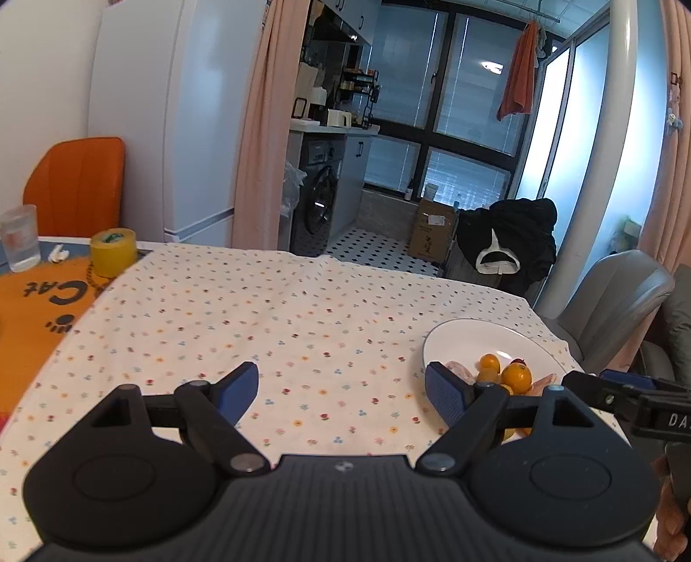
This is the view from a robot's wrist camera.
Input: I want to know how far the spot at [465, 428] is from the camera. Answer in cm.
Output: About 7.0 cm.
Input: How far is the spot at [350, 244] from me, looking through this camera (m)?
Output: About 2.590 m.
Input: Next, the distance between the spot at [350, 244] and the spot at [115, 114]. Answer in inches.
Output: About 78.7 in.
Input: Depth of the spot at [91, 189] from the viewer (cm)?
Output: About 76.6 cm.
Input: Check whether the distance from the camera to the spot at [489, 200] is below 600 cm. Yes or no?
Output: Yes.
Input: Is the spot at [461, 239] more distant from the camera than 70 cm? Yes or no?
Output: Yes.
